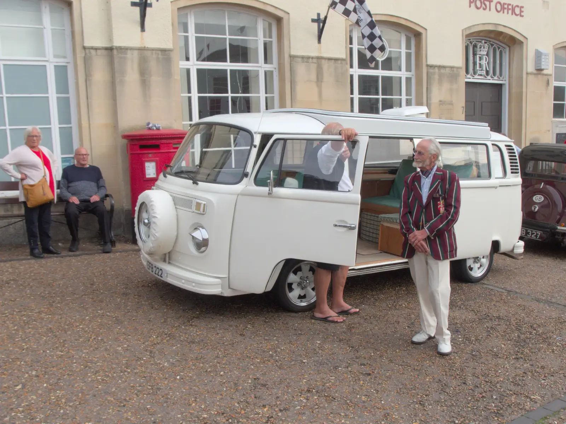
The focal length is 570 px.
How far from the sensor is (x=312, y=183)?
504 centimetres

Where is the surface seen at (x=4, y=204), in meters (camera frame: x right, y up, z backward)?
(-3.98, 0.11, -8.12)

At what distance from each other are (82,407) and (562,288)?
542 cm

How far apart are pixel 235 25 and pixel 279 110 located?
15.1 ft

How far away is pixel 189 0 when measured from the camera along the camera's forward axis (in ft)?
29.8

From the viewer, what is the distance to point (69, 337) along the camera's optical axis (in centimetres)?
471

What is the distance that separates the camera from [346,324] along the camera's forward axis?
523 centimetres

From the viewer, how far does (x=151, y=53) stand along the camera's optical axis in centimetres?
872

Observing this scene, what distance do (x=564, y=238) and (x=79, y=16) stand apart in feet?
25.2

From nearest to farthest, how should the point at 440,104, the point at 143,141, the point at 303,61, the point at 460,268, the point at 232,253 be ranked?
the point at 232,253
the point at 460,268
the point at 143,141
the point at 303,61
the point at 440,104

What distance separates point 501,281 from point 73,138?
6.47 metres

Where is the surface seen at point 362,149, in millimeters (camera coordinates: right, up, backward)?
(707, 556, -5035)

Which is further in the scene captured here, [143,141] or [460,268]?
[143,141]

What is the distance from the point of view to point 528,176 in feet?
28.3

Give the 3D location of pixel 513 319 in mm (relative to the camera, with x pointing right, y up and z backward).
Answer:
(2223, -1037, -5473)

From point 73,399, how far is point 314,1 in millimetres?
8403

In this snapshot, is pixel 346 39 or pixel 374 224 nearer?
pixel 374 224

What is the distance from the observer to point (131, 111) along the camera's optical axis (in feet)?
28.2

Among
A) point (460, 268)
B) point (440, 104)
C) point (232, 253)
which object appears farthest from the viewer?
point (440, 104)

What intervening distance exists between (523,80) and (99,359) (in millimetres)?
12872

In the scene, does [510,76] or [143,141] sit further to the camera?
[510,76]

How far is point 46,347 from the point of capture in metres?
4.52

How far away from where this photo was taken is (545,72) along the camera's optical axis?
47.5ft
